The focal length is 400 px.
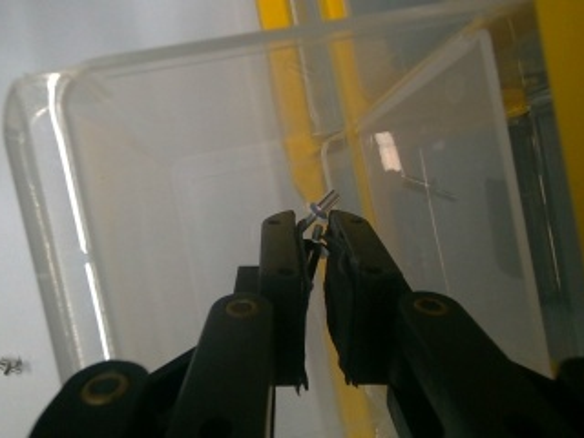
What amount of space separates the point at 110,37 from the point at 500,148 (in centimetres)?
24.4

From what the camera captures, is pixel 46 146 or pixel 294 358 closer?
pixel 294 358

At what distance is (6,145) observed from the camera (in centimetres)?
22.8

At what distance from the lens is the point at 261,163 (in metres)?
0.254

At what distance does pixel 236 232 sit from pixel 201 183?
38mm

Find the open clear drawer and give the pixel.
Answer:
(163, 183)

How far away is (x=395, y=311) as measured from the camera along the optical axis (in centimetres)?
8.3

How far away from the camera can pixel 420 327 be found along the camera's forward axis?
0.069 m

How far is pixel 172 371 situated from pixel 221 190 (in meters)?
0.190

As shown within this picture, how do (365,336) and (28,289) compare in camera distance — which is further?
(28,289)

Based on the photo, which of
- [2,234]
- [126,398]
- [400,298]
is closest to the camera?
[126,398]

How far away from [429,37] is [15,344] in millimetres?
275

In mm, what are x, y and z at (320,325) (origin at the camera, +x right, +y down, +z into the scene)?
(18, 70, 261)

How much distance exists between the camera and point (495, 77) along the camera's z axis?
0.071m

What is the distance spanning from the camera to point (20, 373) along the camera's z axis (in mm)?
234

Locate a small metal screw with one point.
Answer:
[323, 203]

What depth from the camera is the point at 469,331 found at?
0.068 meters

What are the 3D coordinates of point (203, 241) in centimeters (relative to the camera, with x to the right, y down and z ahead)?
(-5.6, 1.4, 25.0)

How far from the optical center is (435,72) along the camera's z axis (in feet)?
0.283
